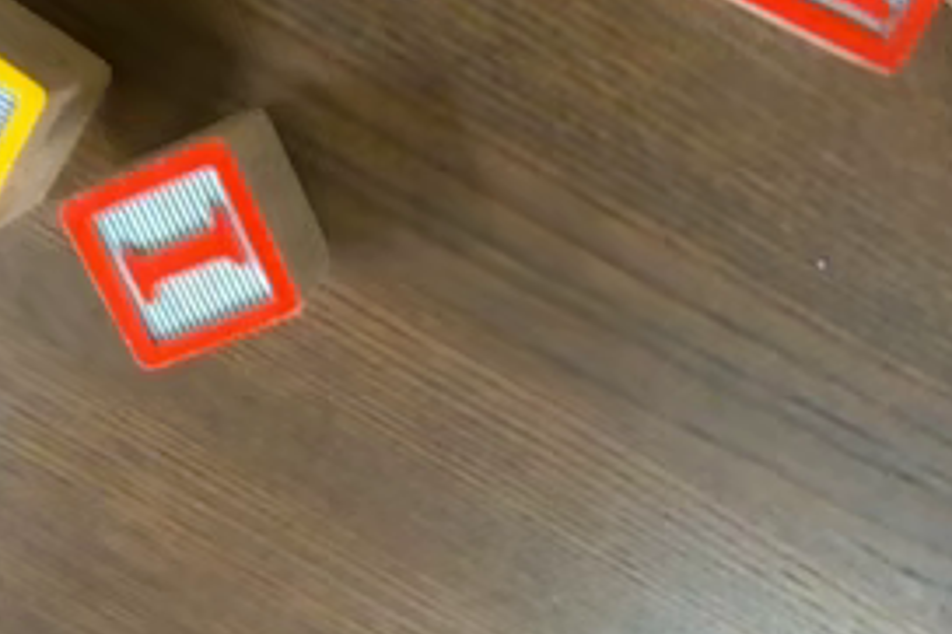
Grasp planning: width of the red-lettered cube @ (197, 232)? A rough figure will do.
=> 36 mm
